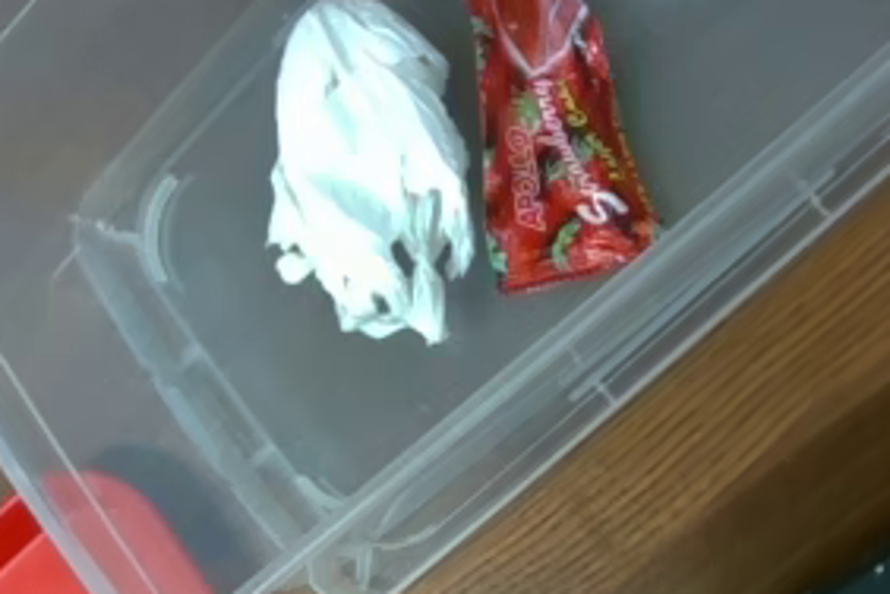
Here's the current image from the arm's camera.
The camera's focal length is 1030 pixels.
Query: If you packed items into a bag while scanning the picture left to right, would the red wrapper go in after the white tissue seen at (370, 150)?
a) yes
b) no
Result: a
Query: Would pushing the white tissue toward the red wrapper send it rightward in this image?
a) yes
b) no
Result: a
